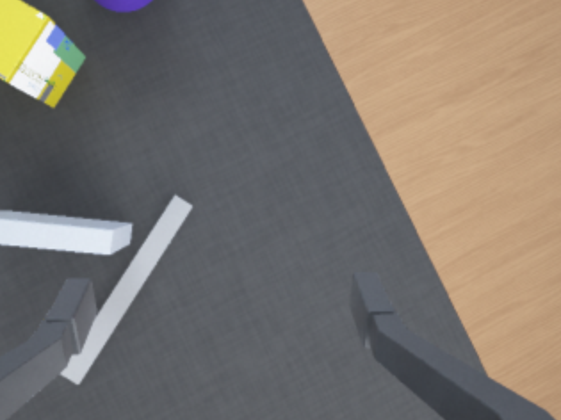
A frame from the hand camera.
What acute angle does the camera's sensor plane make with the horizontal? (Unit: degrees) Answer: 8
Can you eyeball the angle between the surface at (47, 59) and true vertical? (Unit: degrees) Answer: 0
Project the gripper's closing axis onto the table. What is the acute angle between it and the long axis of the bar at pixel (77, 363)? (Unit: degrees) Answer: 57
